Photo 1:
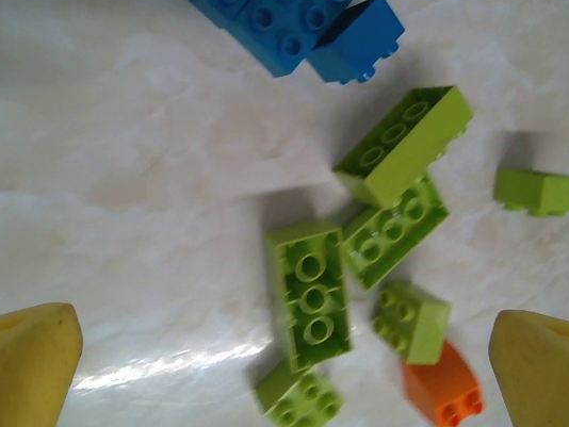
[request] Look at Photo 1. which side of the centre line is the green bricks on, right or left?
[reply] right
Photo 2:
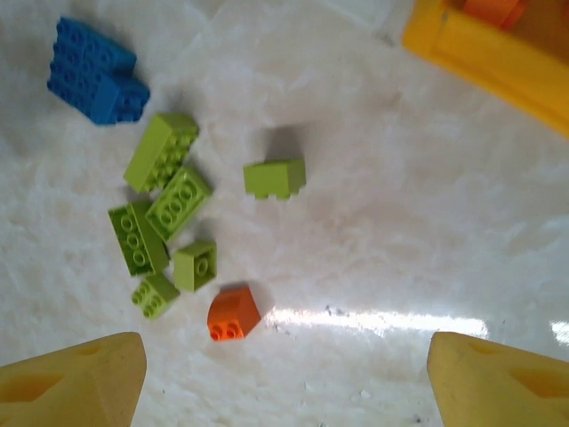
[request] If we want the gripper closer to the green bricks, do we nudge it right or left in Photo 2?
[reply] left
